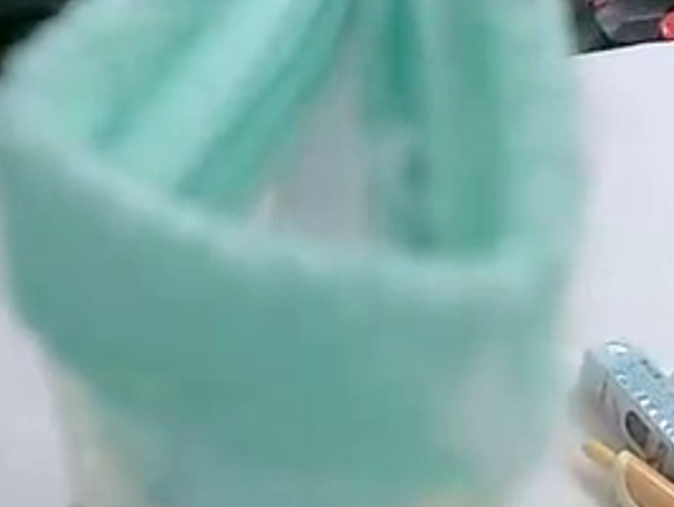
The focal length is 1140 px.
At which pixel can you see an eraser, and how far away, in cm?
[665, 427], 32.1 cm

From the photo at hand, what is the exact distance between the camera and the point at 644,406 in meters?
0.327

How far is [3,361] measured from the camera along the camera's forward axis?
35.0cm

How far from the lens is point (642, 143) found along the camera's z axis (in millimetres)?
476

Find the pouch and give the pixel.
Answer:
[295, 295]

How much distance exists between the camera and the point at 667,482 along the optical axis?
12.38 inches
